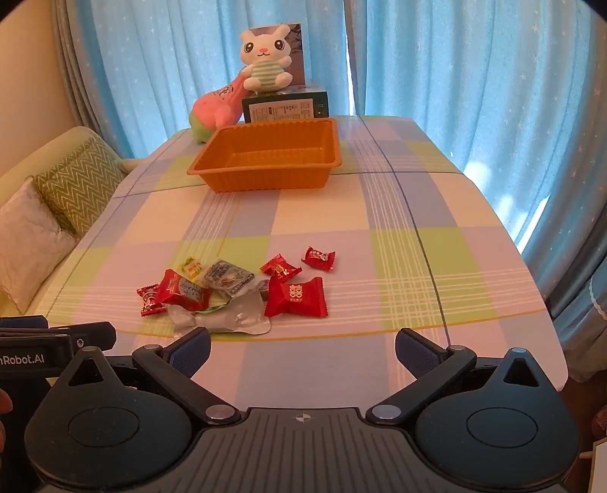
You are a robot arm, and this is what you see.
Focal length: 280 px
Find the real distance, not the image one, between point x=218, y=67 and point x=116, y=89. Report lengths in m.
They're about 0.663 meters apart.
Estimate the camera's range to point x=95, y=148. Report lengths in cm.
Roughly 100.9 centimeters.
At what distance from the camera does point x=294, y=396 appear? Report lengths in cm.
The camera is 25.0 centimeters from point x=294, y=396.
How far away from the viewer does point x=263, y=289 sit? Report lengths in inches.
12.4 inches, roughly.
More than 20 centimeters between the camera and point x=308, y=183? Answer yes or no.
Yes
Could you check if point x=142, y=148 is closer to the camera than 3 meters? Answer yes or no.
Yes
